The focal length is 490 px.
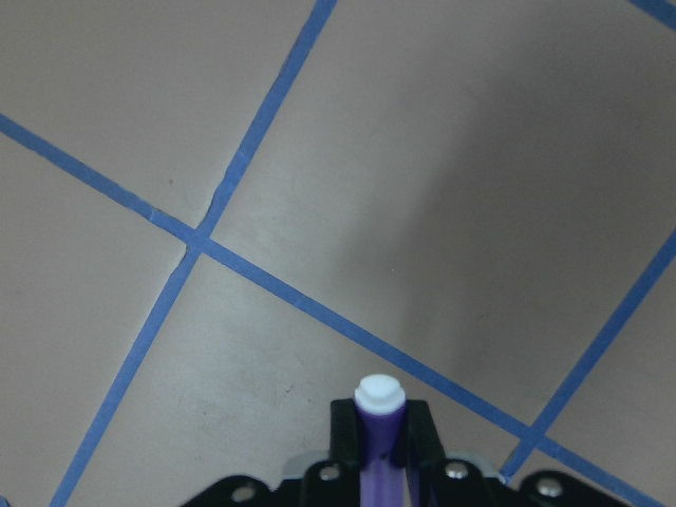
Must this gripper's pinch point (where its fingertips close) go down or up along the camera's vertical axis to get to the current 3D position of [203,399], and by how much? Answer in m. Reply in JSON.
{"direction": "down", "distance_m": 0.036}

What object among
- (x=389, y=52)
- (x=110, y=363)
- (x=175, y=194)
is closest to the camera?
(x=389, y=52)

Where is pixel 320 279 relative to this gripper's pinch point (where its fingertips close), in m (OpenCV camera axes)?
(-0.025, -0.043, 0.137)

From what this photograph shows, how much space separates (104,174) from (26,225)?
6.1 centimetres

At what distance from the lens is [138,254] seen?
0.986 feet

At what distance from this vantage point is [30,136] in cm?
29.1

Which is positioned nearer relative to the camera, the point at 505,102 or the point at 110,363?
the point at 505,102

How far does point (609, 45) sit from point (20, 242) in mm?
362

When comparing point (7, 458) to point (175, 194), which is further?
point (7, 458)

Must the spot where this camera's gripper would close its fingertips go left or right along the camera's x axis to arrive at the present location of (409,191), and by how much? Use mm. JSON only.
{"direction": "right", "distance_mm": 27}

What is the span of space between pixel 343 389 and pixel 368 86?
183mm

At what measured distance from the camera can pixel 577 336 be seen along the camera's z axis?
0.965 ft

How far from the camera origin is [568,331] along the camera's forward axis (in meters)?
0.294

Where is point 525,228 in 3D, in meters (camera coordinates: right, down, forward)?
(0.107, -0.016, 0.284)

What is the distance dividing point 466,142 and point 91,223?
0.228m

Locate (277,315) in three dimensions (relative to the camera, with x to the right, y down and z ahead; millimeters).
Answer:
(-39, 37, 303)

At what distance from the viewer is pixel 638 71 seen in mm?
265

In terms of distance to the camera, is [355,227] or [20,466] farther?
[20,466]

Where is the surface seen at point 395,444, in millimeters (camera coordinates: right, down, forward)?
(14, 50, 129)

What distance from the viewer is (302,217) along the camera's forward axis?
11.44 inches

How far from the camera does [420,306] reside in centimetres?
29.6

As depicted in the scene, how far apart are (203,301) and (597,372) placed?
0.804ft

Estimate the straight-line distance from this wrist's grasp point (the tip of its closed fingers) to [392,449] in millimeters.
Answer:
36

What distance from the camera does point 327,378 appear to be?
308 millimetres

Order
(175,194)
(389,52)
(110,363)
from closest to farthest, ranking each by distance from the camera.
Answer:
(389,52) < (175,194) < (110,363)

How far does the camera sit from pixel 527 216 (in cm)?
28.2

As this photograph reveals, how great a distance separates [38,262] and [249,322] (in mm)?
137
